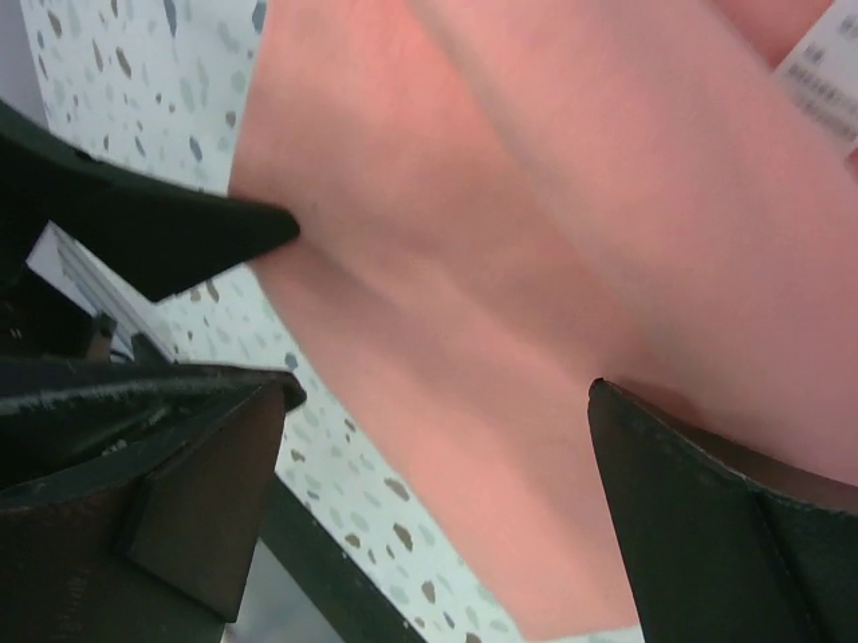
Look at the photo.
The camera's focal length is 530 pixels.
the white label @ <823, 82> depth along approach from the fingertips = 35 millimetres
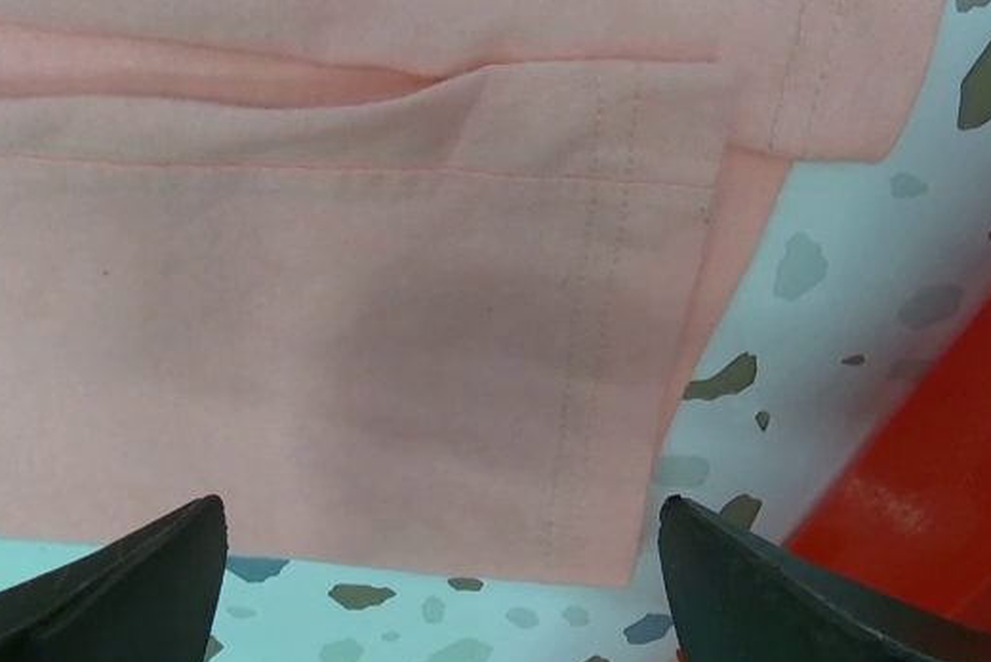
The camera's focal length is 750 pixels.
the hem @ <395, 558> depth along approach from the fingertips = 26 millimetres
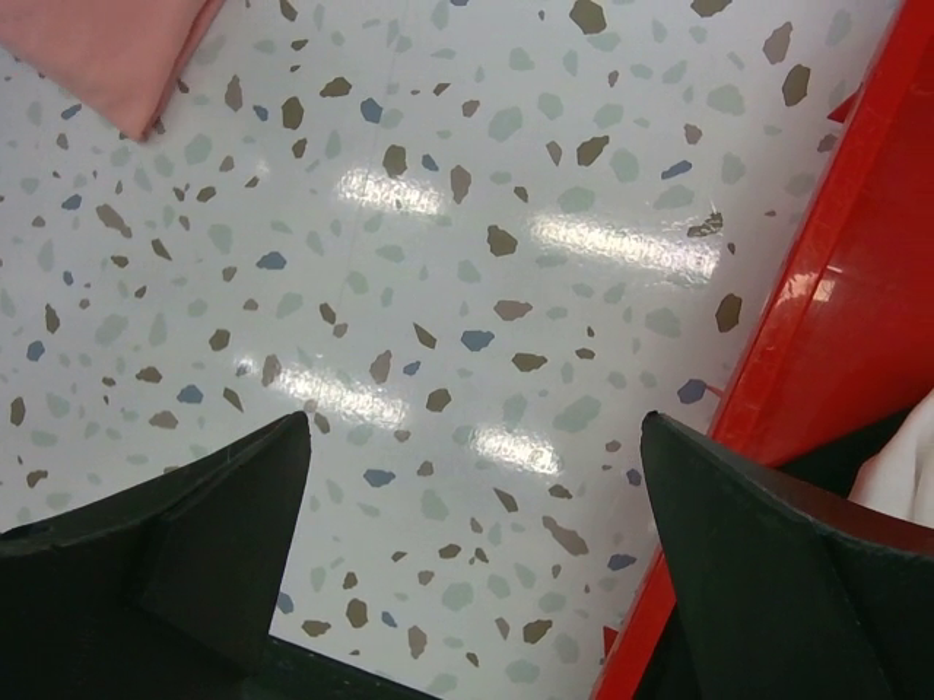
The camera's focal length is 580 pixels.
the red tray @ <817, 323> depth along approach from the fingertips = 118 millimetres
